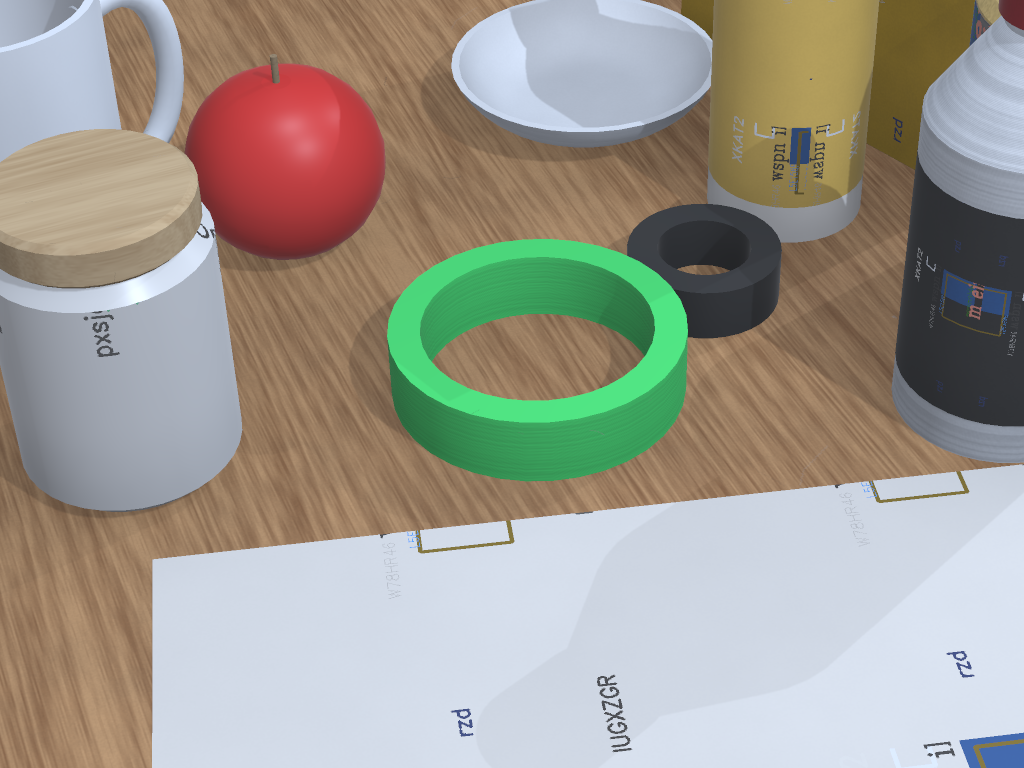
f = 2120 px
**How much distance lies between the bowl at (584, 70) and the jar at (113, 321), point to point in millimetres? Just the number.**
301

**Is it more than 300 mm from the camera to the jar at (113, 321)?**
yes

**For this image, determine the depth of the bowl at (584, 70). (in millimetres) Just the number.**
847

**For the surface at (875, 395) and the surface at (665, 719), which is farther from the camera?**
surface at (875, 395)

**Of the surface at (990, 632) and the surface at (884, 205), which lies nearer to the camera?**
surface at (990, 632)

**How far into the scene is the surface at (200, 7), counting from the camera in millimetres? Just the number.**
904

